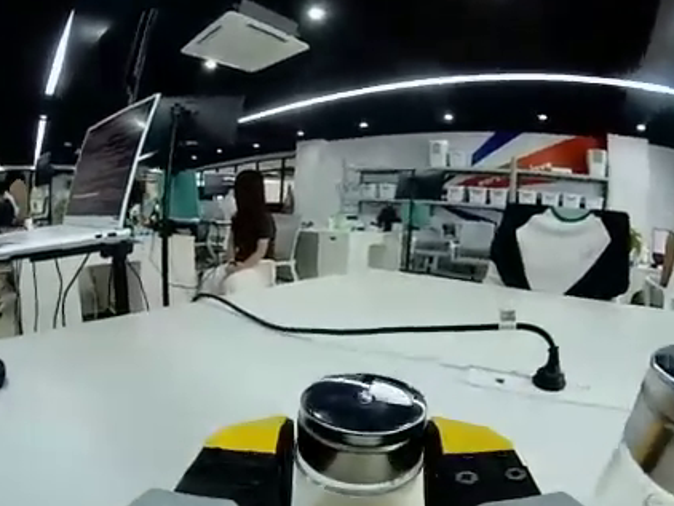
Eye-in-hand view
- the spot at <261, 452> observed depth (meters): 0.08
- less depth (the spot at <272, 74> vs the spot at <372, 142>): spot at <272, 74>
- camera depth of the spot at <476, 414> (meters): 0.24
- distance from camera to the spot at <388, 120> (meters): 5.54
